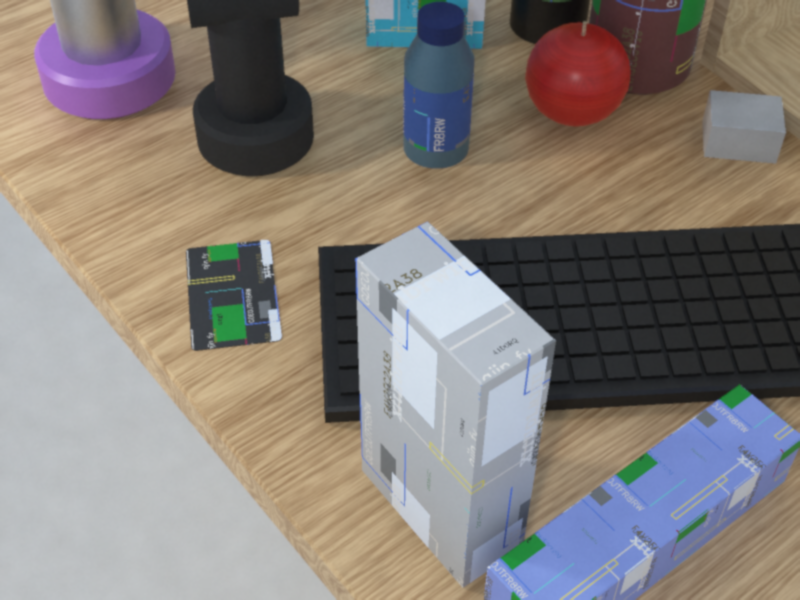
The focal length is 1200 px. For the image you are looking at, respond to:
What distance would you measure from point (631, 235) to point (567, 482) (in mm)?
185

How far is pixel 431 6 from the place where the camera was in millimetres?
766

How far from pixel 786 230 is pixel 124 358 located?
1.274 m

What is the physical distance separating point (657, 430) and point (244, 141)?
1.069ft

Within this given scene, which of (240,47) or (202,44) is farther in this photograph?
(202,44)

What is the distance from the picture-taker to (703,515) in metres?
0.594

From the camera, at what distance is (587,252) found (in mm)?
749

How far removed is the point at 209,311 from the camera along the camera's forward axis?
73.6 cm

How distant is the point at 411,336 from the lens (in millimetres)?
523

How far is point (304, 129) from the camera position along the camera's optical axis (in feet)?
2.663

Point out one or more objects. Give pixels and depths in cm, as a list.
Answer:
- block (743, 126): 81.3 cm
- card (232, 295): 74.5 cm

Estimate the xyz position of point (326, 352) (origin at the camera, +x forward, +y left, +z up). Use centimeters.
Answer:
(69.8, 4.3, -3.0)

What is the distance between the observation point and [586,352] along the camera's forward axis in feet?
2.280

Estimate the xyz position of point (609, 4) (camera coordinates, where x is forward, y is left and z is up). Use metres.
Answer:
(0.835, -0.145, 0.205)

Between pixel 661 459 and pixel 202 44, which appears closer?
pixel 661 459

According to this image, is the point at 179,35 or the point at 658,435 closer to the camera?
the point at 658,435

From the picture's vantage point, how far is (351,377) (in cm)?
68.2
